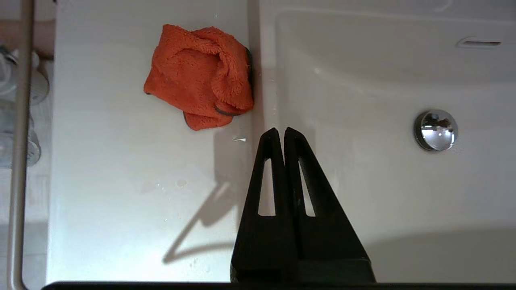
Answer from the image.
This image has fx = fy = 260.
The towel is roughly 113 millimeters across.
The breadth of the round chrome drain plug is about 72 millimeters.
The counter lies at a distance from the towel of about 145 millimeters.
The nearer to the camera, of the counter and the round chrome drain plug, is the counter.
